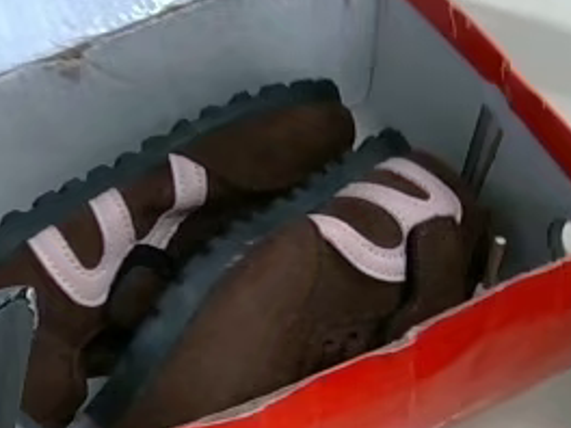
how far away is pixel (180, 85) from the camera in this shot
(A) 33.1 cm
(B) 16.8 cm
A
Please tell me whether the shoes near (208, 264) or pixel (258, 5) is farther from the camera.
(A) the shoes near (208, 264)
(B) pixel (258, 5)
B
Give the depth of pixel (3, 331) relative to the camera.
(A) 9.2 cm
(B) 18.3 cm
A
